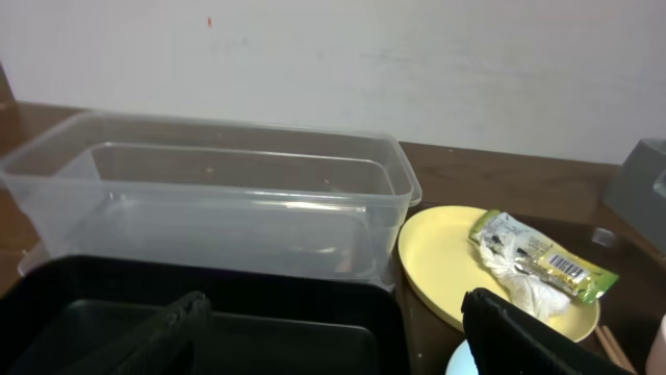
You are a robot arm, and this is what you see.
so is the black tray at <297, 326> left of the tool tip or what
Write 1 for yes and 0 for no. 1
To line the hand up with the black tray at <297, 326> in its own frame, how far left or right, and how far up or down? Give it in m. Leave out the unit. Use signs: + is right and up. [-0.030, -0.146]
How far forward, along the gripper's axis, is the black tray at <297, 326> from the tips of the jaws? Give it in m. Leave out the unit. 0.123
